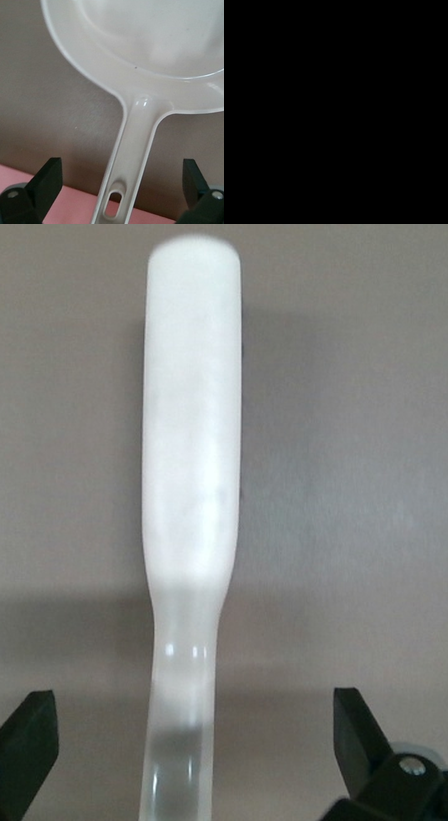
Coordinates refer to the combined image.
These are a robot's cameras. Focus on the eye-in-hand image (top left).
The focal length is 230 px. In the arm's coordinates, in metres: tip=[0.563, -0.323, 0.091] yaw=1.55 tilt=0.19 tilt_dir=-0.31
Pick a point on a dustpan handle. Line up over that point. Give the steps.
Dustpan handle: at (133, 138)
Where the gripper would land: (126, 150)
Offset right in the picture ≈ 0.006 m
Offset up in the picture ≈ 0.010 m
Picture right, in the arm's axes = (cos(yaw), sin(yaw)) = (cos(1.55), sin(1.55)) = (0.021, 1.000)
Picture up, in the arm's axes = (-sin(yaw), cos(yaw)) = (-1.000, 0.021)
Move = offset right * picture right + offset up * picture up = 0.006 * (0.021, 1.000) + 0.010 * (-1.000, 0.021) = (-0.010, 0.006) m
Target = tip + move = (0.563, -0.323) + (-0.010, 0.006) = (0.553, -0.317) m
Distance to move = sqrt((-0.010)^2 + 0.006^2) = 0.012 m
Lined up before the move (within 0.02 m)? 0.012 < 0.02, so yes
